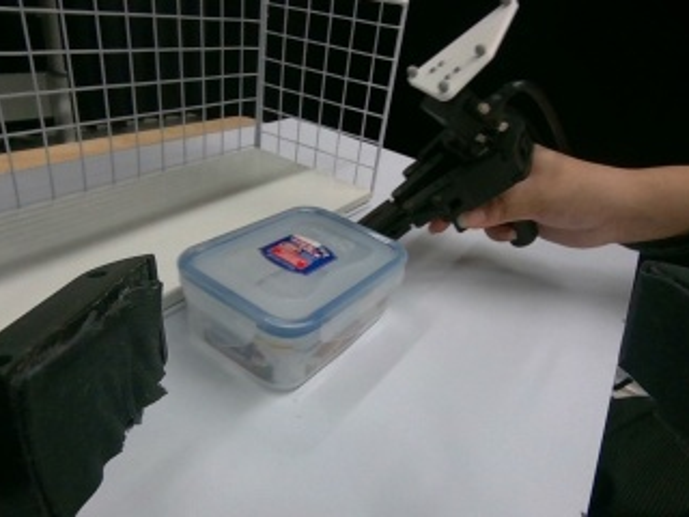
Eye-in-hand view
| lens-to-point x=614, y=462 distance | 24.3cm |
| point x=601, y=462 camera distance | 24.2cm |
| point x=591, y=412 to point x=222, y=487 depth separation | 7.2cm |
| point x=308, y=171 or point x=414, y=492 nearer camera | Point x=414, y=492 |
